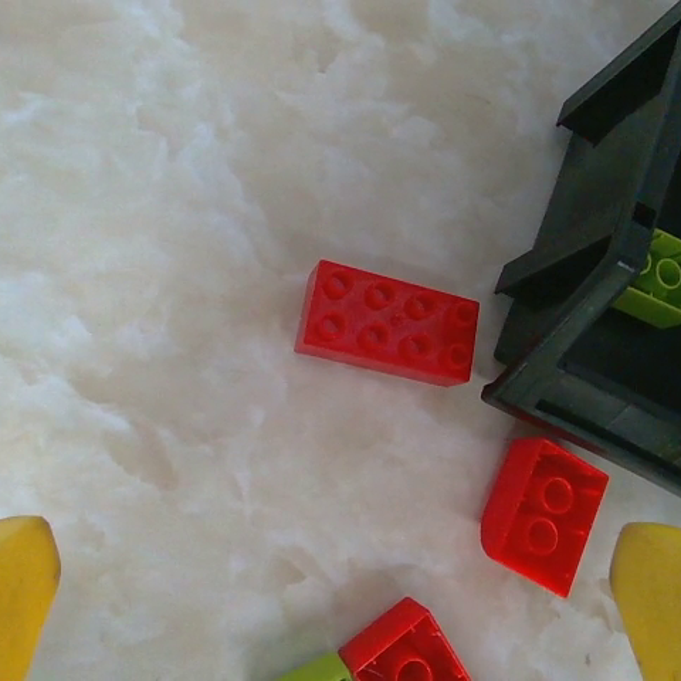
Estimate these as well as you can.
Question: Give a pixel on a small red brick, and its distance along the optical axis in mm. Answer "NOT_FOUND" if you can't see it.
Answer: (x=545, y=512), 203 mm

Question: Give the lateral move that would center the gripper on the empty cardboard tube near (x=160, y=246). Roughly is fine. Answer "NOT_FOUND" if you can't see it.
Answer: NOT_FOUND

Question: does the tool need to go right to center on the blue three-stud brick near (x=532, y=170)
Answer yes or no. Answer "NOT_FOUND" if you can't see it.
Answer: NOT_FOUND

